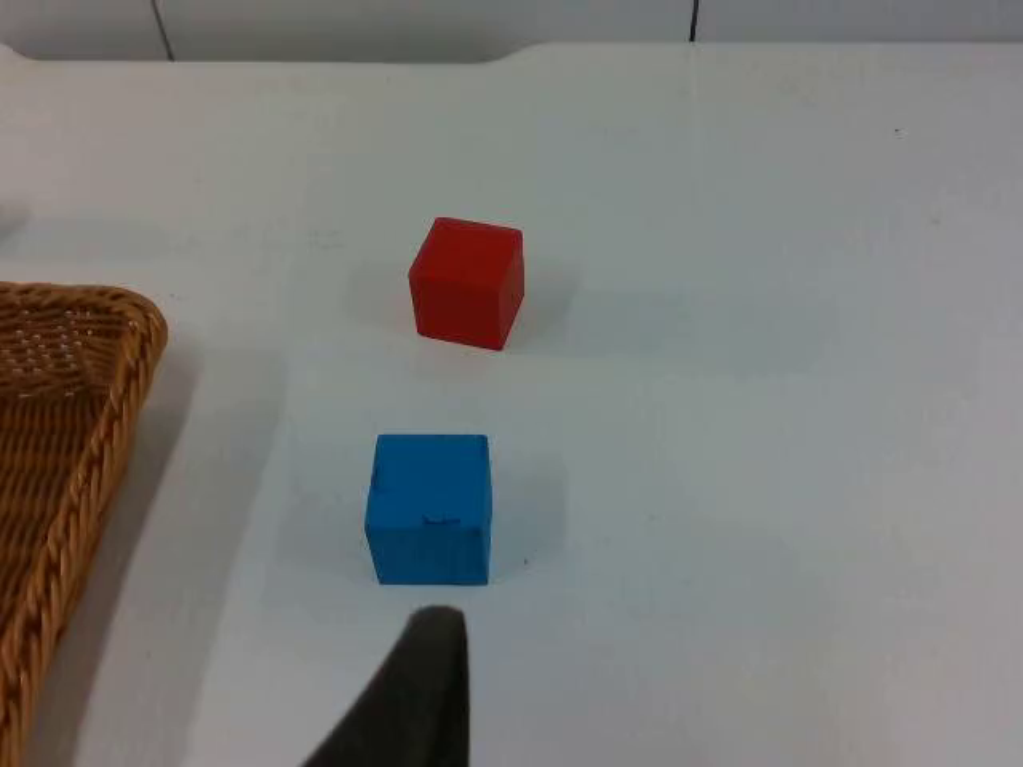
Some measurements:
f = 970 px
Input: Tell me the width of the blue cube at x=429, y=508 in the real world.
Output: 5.2 centimeters
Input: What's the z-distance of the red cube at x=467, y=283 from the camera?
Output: 49.4 centimeters
